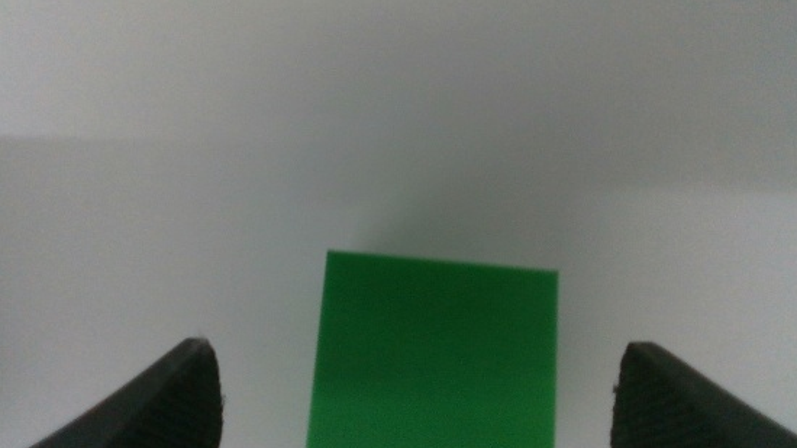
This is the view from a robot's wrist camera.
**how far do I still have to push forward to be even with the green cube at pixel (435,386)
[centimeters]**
1.5 cm.

